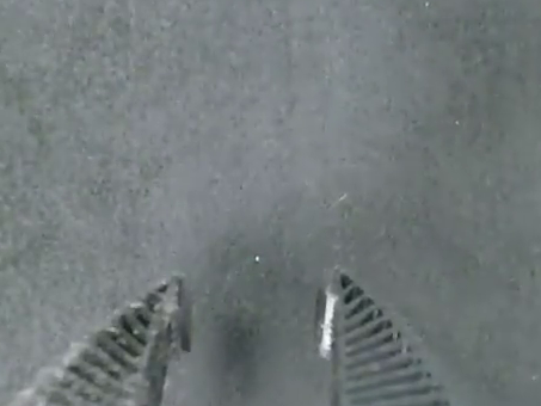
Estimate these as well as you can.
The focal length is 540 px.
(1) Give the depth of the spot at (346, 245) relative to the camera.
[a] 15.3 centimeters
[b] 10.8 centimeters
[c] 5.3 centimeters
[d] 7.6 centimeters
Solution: [a]
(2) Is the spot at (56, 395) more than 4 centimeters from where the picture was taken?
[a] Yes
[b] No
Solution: [a]
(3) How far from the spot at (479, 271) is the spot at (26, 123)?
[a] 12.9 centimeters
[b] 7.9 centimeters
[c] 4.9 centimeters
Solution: [a]
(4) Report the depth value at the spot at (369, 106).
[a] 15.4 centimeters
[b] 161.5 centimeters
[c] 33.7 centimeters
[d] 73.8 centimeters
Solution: [a]
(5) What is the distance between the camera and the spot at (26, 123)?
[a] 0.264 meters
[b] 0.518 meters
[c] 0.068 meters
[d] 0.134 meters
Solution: [d]
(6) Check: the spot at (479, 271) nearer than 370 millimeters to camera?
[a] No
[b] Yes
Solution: [b]
